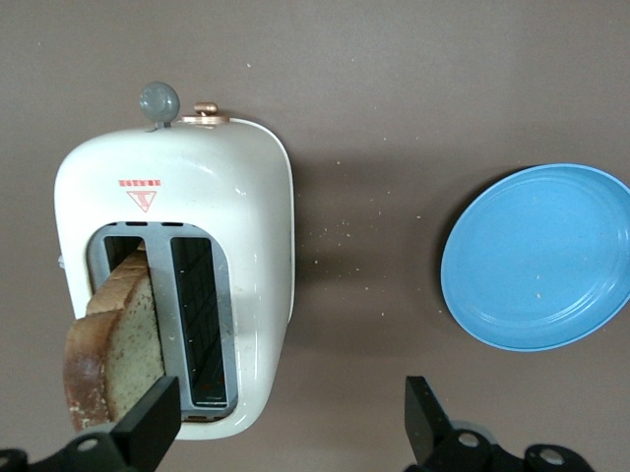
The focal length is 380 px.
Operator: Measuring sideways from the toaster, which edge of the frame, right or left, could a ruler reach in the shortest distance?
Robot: Left
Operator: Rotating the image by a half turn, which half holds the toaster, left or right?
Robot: Right
